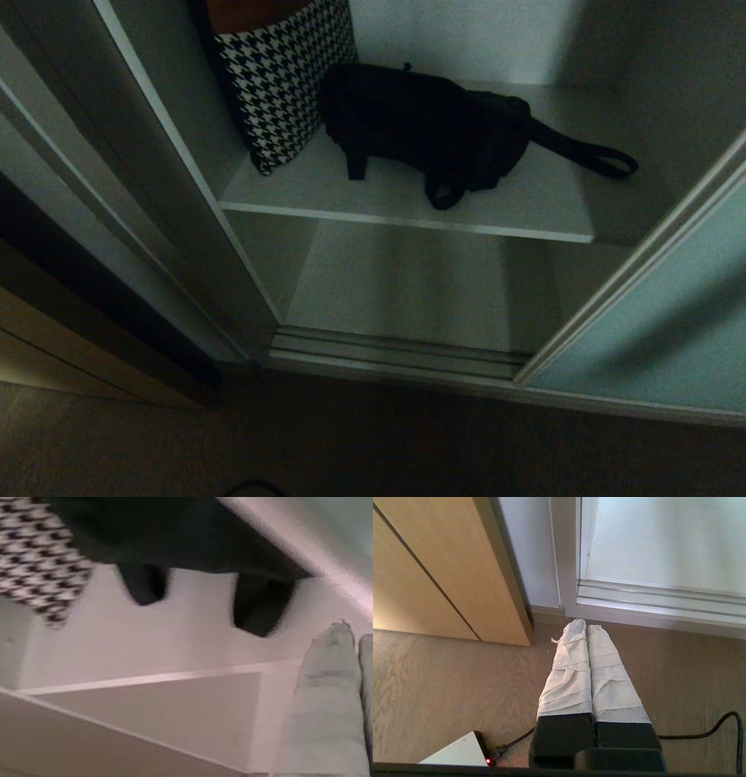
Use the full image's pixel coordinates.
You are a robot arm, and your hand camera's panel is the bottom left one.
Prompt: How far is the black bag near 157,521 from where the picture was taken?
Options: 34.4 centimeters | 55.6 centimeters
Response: 55.6 centimeters

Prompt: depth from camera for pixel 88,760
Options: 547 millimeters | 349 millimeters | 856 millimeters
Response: 856 millimeters

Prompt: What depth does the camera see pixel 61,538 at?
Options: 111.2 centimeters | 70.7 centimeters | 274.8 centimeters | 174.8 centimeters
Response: 70.7 centimeters

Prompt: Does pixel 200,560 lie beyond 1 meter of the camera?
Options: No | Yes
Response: No

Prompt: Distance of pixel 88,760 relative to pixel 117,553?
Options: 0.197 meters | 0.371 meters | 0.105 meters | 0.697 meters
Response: 0.371 meters

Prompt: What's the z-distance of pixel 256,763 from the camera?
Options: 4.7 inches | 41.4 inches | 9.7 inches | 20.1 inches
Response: 41.4 inches

